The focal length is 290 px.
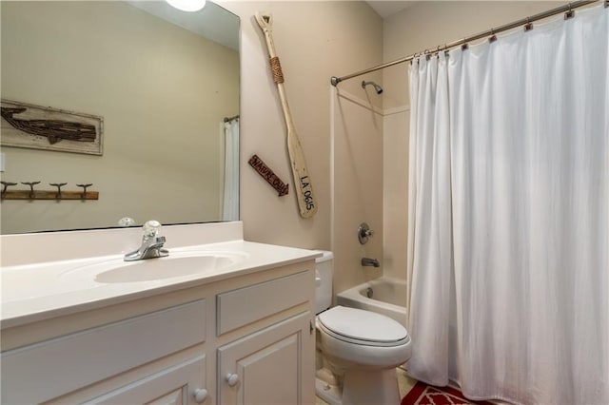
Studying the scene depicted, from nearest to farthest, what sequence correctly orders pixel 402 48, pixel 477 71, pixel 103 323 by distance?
pixel 103 323 → pixel 477 71 → pixel 402 48

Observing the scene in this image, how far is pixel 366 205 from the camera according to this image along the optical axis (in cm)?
226

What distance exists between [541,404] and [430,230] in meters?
0.91

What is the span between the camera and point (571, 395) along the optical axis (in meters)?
1.28

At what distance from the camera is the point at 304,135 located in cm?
174

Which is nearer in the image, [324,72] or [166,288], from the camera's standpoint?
[166,288]

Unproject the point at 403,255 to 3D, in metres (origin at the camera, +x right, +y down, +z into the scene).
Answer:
(0.80, 0.42, 2.33)

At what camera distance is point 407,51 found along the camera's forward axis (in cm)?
234

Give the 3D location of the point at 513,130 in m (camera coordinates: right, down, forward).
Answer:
(1.02, -0.35, 1.42)

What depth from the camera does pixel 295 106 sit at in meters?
1.67

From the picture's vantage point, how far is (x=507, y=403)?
1.44 meters

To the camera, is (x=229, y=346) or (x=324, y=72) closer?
(x=229, y=346)

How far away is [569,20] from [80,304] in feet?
6.56

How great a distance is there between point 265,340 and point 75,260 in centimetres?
64

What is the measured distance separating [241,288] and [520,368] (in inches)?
57.8

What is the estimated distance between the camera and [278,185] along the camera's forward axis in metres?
1.52

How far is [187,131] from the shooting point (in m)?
1.24

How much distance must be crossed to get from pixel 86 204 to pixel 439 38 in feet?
8.06

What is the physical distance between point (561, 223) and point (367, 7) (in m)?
2.01

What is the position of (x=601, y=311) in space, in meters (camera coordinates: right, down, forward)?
(1.23, 0.45, 1.20)

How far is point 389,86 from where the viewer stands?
2412mm

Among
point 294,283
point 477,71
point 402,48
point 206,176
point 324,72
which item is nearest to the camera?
point 294,283

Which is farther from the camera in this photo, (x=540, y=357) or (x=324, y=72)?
(x=324, y=72)
